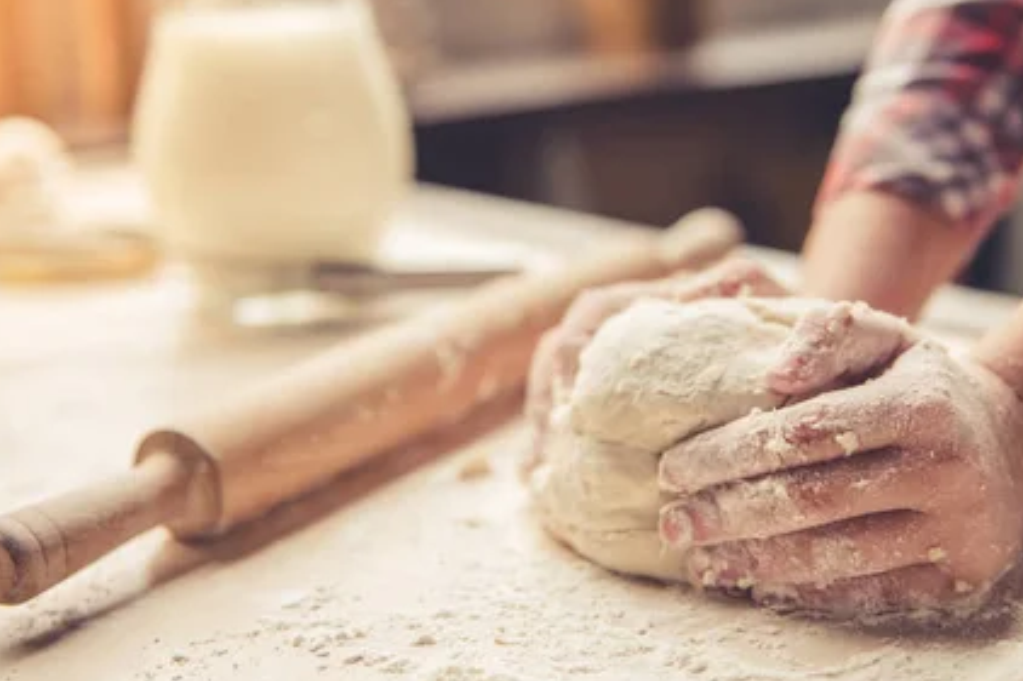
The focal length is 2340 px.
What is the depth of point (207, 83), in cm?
107.0
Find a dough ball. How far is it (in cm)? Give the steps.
Location: (646, 418)
Endpoints: (566, 544), (730, 299)
Apparent size = √((730 - 566)² + (544 - 299)²) = 295 px
Physical size ≈ 10.7 cm
Depth = focal length × physical size / apparent size = 2340 × 10.7 / 295 = 84.9 cm
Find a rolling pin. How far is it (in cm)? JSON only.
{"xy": [321, 420], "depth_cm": 89.9}
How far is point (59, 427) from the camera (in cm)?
97.9
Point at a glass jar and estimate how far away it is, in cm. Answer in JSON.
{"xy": [263, 69], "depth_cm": 106.9}
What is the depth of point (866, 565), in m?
0.796
